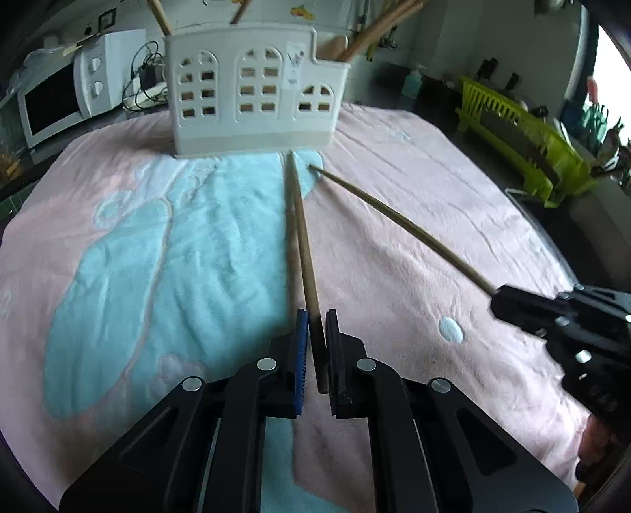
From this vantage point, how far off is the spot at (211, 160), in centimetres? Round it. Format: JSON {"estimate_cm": 23}
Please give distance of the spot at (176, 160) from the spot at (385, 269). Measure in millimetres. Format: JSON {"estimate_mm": 240}
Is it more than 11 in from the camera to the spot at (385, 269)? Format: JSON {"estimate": false}
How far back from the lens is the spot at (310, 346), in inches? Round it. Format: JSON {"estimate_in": 5}
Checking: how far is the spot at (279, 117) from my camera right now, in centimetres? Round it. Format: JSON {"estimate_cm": 22}
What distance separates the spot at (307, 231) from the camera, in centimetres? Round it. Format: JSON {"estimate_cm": 18}
